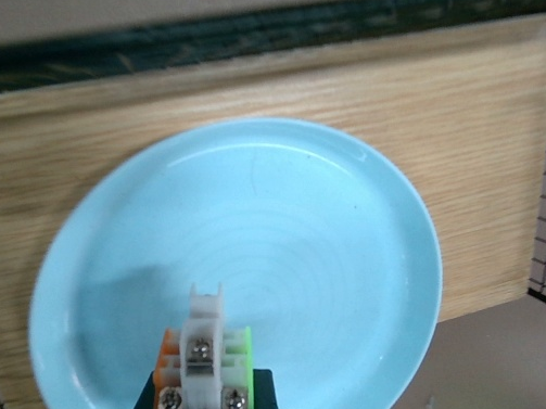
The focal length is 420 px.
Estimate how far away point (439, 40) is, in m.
0.182
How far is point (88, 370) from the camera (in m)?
0.187
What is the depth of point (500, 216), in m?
0.223
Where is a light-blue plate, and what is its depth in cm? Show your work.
Location: (283, 212)
Edge pixels: (37, 281), (441, 275)
Size in pixels = sqrt((441 - 37)^2 + (281 - 275)^2) = 404 px
True size ≈ 18.3 cm
Distance = focal length * true size / size in pixels = 420 * 18.3 / 404 = 19.0 cm
